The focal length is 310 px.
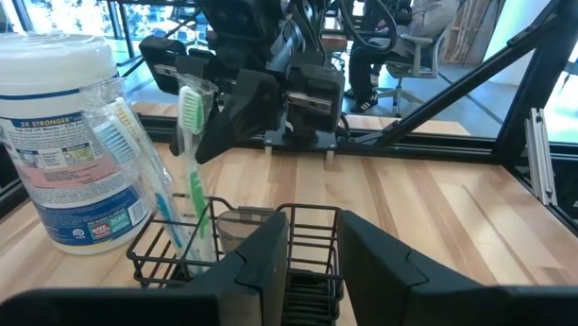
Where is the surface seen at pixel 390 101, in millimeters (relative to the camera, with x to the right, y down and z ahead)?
(1003, -607, 3027)

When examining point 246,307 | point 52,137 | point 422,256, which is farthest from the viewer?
point 52,137

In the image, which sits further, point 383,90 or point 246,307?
point 383,90

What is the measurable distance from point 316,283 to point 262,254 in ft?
0.803

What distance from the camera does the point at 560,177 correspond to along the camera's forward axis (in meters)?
0.529

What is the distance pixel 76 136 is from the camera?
263mm

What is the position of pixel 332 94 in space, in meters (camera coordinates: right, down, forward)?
(0.033, -0.052, 0.231)

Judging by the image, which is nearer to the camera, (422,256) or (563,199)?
(422,256)

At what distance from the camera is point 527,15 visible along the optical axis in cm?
326.8

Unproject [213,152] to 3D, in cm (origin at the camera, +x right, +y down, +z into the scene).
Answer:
(-5.5, -0.8, 22.5)

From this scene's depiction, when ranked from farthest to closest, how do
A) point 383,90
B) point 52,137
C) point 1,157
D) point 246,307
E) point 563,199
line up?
1. point 383,90
2. point 563,199
3. point 1,157
4. point 52,137
5. point 246,307

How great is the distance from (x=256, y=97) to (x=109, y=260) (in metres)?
0.244

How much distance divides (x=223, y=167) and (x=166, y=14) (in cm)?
394.8

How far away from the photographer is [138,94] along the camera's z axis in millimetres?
3044

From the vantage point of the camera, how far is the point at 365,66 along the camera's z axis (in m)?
2.586

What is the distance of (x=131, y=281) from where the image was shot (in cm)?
30.1

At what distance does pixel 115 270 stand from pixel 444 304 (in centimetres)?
34.4

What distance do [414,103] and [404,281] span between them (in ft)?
10.458

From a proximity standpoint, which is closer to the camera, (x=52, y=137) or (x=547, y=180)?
(x=52, y=137)

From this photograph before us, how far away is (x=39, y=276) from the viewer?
0.986 feet

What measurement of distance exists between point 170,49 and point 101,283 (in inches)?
9.25

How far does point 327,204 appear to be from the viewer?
423 millimetres

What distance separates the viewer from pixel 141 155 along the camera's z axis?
204 millimetres
